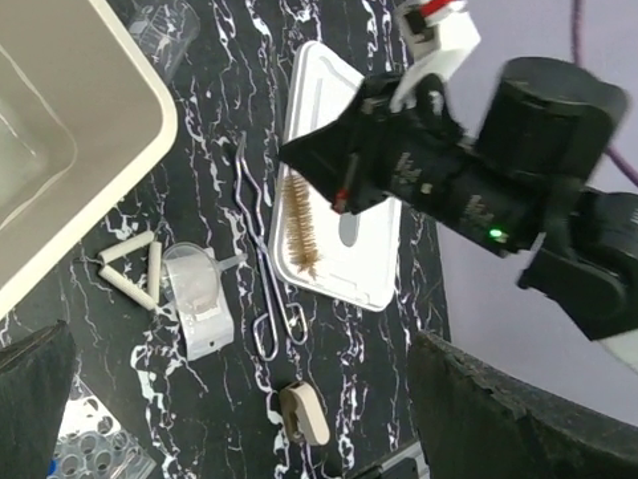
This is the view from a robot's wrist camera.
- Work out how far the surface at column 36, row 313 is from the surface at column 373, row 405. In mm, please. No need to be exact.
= 447
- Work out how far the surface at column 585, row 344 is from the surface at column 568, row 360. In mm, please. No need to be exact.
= 34
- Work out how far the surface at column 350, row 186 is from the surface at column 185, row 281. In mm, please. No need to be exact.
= 188
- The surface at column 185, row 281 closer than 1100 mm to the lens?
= yep
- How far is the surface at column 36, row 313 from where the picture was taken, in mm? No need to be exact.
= 414
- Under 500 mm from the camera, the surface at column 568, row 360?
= nope
